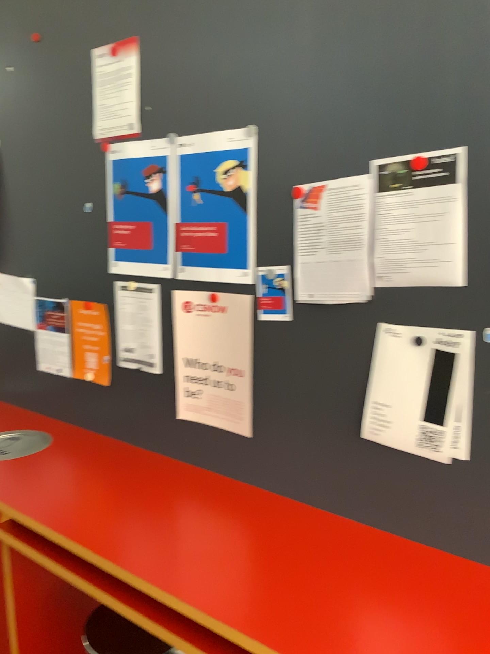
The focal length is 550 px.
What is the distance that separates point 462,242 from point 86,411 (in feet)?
4.73

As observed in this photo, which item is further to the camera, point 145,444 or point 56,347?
point 56,347

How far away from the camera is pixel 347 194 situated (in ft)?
4.33

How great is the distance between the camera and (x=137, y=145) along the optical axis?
1.70m

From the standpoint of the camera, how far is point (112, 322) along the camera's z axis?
1.88 m

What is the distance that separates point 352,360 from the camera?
4.50ft

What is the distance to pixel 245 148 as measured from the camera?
4.83 ft

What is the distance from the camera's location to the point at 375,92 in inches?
49.3

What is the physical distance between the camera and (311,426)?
4.82 feet

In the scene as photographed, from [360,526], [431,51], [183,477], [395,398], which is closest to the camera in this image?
[431,51]

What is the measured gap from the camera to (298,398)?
58.3 inches

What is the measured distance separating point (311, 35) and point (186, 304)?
0.80 meters

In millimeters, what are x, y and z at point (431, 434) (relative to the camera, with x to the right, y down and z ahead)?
(436, 266, 1271)

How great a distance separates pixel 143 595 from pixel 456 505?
75 cm

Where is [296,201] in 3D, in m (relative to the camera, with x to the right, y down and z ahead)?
(0.13, -0.30, 1.40)

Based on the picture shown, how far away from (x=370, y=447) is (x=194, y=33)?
122cm

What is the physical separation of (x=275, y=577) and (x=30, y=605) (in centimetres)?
102

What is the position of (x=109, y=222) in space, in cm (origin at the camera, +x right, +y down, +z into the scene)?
(-45, -32, 181)

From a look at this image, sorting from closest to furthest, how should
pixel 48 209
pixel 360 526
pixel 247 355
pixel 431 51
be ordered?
pixel 431 51 → pixel 360 526 → pixel 247 355 → pixel 48 209

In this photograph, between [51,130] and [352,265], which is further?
[51,130]

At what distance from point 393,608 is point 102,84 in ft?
5.49

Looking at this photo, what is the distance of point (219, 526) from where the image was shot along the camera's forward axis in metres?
1.40

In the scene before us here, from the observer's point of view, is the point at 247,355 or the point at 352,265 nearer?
the point at 352,265
